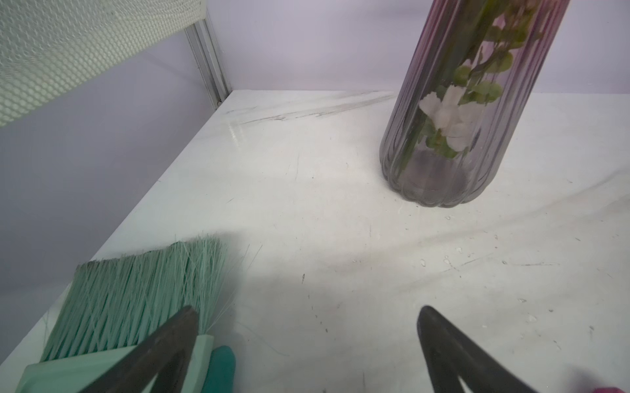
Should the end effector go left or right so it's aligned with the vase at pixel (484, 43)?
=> Right.
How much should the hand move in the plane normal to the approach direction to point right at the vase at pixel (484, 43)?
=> Right: 10.3 centimetres and up: 10.4 centimetres.
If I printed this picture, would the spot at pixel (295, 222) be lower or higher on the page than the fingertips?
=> Higher.
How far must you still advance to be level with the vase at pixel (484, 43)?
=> Approx. 9.2 centimetres.
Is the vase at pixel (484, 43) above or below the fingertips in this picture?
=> Above.
